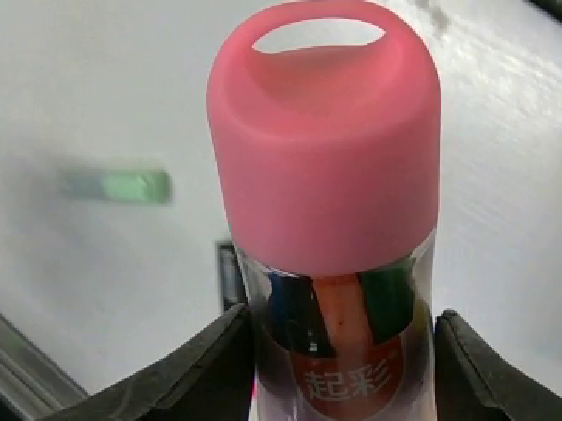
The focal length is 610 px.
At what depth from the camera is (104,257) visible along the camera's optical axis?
486 millimetres

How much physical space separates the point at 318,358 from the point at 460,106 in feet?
0.723

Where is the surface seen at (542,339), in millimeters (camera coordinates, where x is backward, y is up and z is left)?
(-301, -68, -137)

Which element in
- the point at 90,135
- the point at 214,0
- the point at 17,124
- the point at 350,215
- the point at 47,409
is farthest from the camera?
the point at 47,409

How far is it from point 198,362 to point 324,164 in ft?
0.132

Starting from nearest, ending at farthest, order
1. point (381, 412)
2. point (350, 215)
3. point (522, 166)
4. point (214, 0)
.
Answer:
1. point (350, 215)
2. point (381, 412)
3. point (522, 166)
4. point (214, 0)

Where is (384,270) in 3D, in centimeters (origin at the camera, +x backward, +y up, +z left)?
(-11.9, -1.2, -2.1)

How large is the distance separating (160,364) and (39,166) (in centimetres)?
44.4

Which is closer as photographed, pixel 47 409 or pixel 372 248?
pixel 372 248

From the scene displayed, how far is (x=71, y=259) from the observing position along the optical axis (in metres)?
0.509

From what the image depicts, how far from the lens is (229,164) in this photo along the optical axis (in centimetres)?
11.5

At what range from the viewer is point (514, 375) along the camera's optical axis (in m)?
0.095

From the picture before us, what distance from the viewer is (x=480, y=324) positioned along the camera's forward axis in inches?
12.59

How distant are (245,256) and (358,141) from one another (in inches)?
1.46

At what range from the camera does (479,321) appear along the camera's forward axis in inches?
12.60

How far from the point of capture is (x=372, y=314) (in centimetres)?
12.2

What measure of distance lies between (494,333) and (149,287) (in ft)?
0.845

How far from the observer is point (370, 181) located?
0.354ft

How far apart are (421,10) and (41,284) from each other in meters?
0.388

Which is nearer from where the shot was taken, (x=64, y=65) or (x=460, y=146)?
(x=460, y=146)

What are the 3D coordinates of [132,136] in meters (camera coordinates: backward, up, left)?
(-0.450, 0.051, 0.103)

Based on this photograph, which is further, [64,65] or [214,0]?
[64,65]

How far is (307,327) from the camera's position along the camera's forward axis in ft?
0.408
